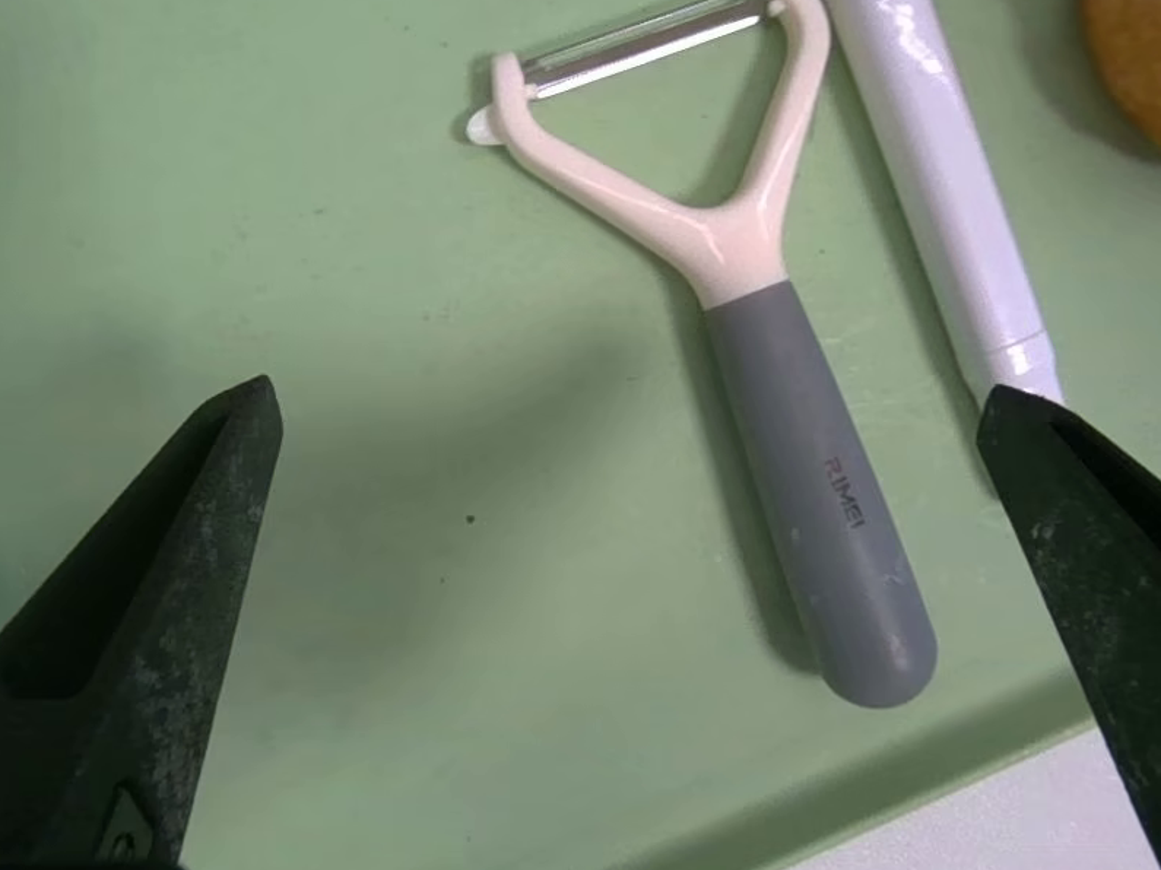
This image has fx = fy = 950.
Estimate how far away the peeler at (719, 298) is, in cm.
18.4
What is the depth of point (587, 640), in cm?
19.0
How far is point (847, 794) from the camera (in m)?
0.20
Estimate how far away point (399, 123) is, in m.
0.18
